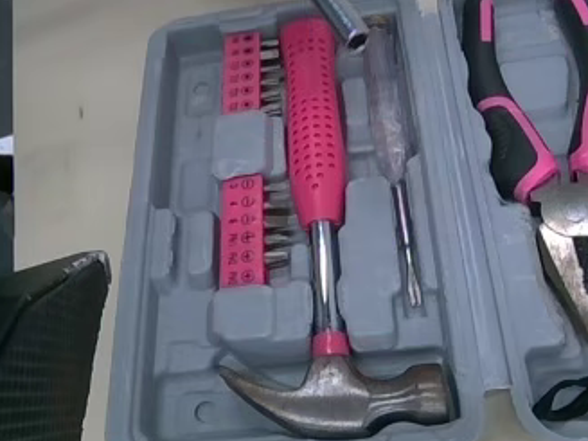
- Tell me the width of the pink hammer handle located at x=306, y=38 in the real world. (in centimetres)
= 2
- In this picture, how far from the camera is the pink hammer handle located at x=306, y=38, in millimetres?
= 311
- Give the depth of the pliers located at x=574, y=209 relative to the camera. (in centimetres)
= 24
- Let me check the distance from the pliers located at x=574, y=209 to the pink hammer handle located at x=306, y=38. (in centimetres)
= 14
